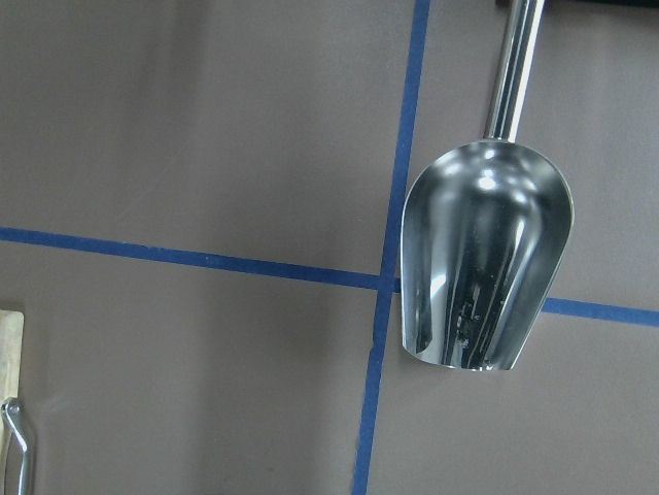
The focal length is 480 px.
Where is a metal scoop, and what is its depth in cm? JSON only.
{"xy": [484, 268], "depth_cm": 29.2}
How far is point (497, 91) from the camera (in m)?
0.273
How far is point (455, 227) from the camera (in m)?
0.291
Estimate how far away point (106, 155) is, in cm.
34.5
